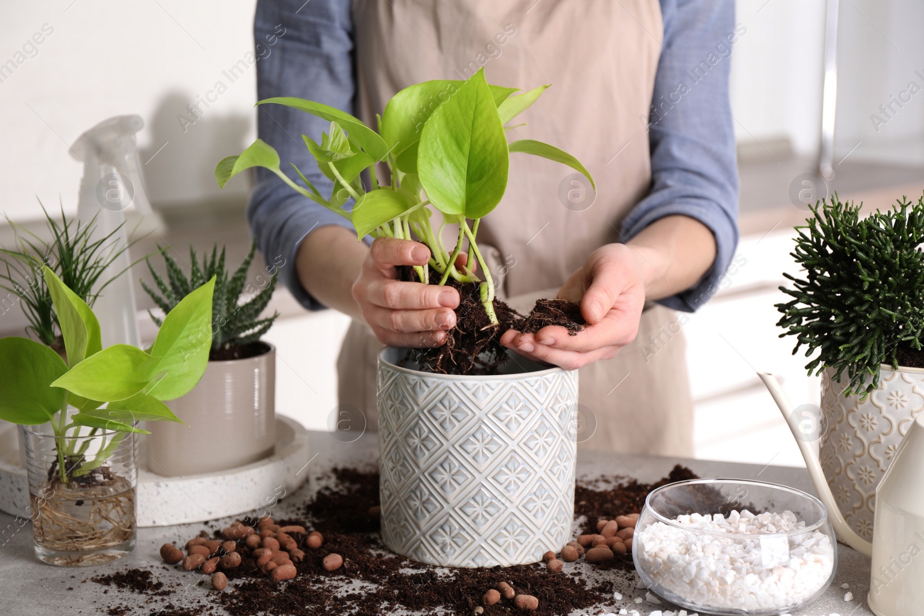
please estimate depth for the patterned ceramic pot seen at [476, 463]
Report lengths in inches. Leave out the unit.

35.8

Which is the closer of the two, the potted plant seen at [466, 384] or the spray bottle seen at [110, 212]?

potted plant

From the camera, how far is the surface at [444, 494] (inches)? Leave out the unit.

36.2

